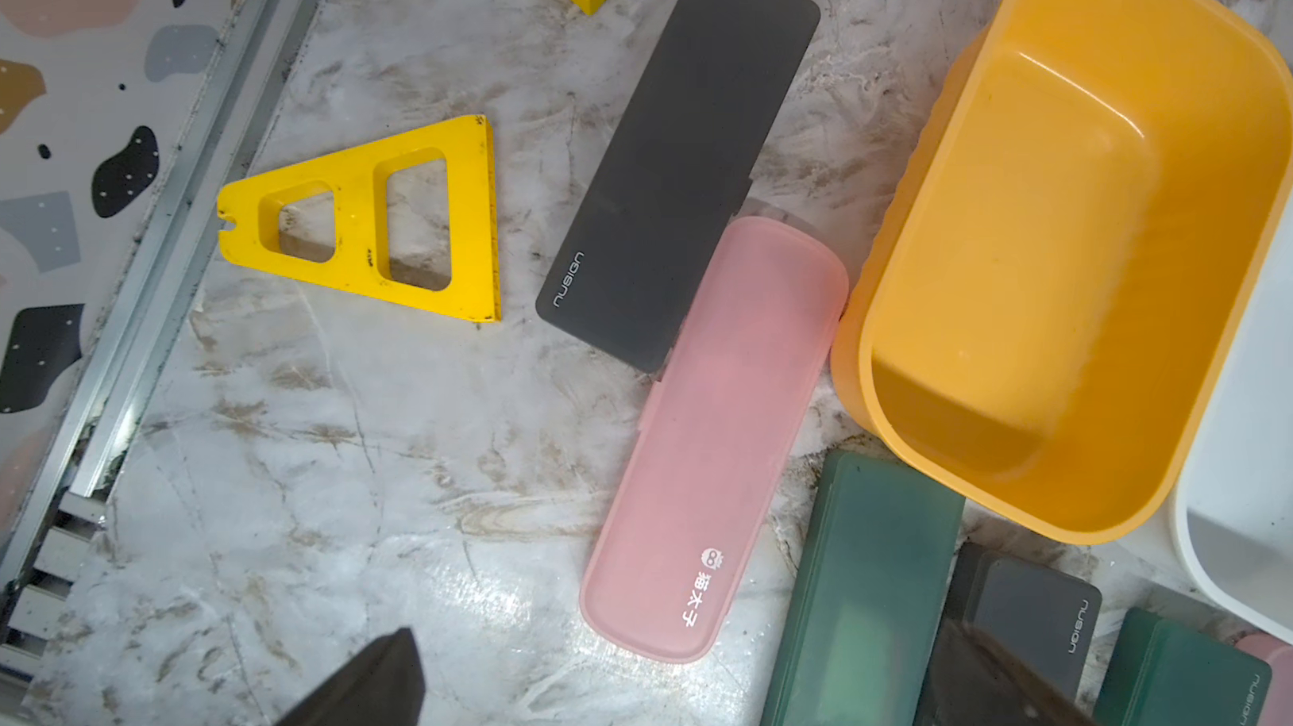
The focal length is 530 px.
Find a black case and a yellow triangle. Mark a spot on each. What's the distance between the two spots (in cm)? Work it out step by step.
Black case: at (668, 188), depth ~ 26.2 cm
Yellow triangle: at (350, 174), depth ~ 25.5 cm
Difference across the image ~ 15.2 cm
Depth difference = 26.2 - 25.5 = 0.7 cm
Straight-line distance = sqrt(difference across the image**2 + depth difference**2) = sqrt(15.2**2 + 0.7**2) = 15.2 cm
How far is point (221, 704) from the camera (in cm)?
26.0
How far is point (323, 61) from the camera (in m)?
0.269
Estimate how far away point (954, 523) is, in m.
0.276
